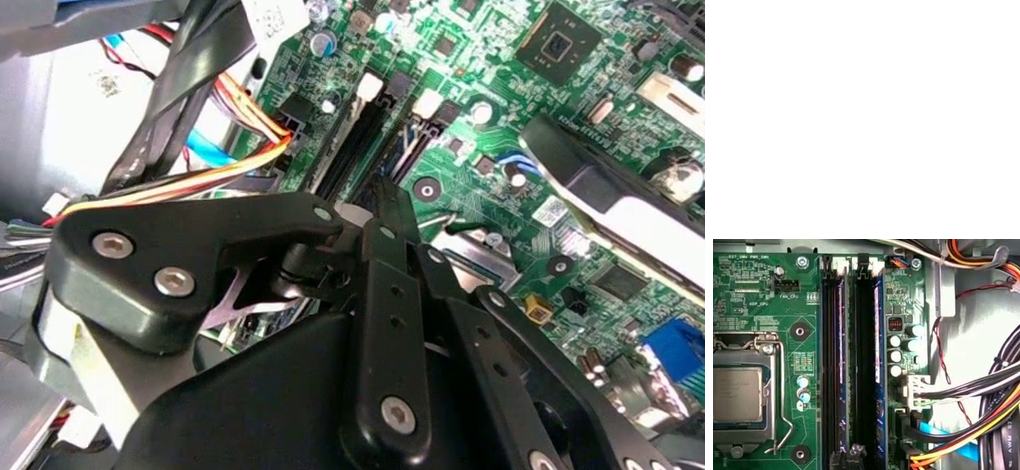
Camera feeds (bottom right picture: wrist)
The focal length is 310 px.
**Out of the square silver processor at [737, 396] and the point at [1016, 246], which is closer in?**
The square silver processor at [737, 396] is closest.

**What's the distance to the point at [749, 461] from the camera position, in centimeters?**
Approximately 18.4 cm.

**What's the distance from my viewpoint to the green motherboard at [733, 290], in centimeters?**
Looks like 18.4 cm.

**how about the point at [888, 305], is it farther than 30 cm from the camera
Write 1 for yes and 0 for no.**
0

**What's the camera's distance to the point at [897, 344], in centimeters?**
It's 19.1 cm away.

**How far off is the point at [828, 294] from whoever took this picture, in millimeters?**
191 mm, roughly.

